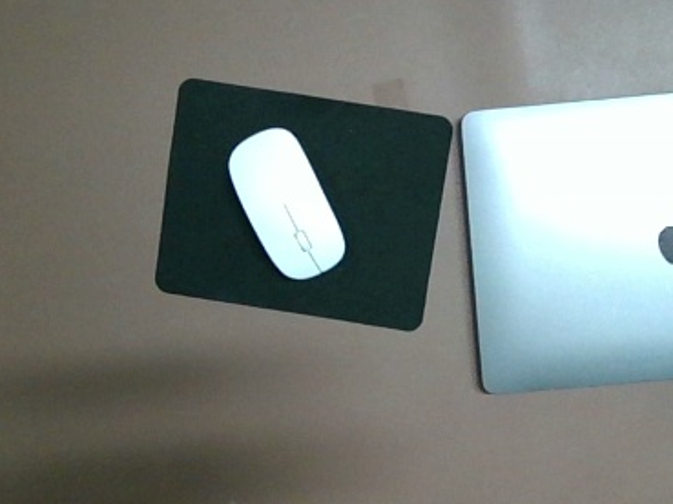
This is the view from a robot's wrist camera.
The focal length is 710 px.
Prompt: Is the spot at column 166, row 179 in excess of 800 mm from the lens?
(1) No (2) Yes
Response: 1

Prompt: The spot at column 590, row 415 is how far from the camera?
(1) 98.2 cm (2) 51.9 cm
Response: 2

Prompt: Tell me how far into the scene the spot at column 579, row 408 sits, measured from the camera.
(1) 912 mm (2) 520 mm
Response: 2

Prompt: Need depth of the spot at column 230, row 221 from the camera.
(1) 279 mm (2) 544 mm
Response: 2

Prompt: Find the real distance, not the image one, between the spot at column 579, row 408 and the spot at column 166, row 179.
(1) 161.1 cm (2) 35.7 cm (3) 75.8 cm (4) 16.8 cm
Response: 2

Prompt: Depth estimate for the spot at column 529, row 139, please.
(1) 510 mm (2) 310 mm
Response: 1

